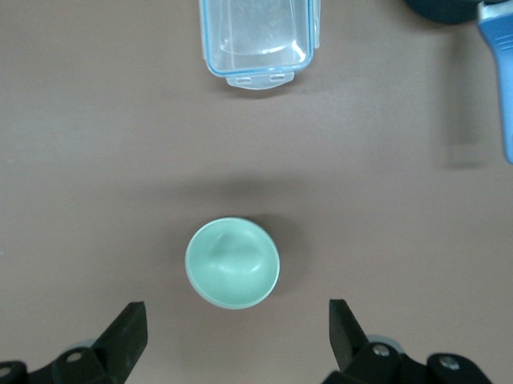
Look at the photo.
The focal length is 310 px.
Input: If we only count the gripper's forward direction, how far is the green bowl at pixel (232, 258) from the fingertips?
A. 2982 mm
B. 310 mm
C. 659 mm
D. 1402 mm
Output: B
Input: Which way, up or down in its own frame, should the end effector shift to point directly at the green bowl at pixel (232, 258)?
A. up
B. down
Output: B
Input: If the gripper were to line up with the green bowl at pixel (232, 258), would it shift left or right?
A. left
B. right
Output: A
